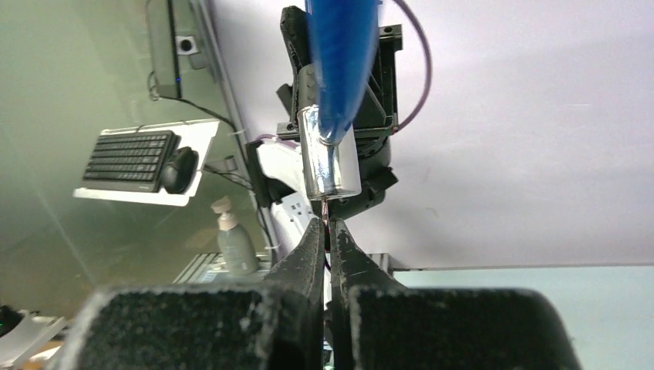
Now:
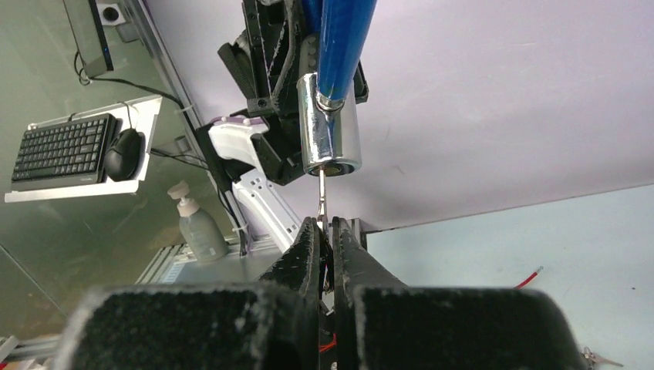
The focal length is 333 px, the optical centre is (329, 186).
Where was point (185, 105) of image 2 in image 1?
[238, 128]
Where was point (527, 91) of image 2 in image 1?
[576, 150]
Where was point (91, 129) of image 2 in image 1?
[154, 142]
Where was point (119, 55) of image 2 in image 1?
[188, 81]
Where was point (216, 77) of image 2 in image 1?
[269, 106]
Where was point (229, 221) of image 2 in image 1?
[263, 239]
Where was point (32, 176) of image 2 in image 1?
[100, 177]
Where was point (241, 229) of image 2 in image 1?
[273, 248]
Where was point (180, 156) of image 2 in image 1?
[227, 174]
